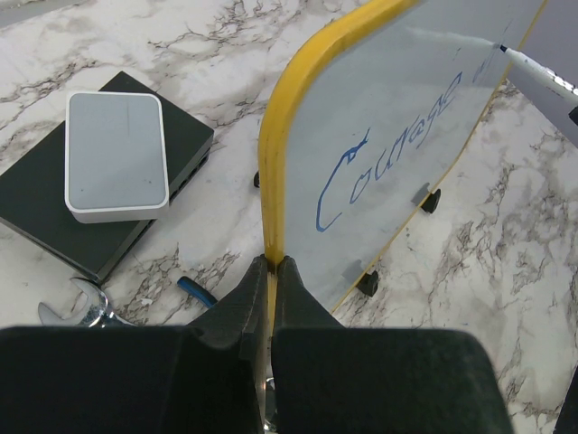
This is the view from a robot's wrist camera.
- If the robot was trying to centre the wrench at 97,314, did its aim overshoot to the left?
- no
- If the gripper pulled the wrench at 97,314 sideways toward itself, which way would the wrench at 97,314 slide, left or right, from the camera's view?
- right
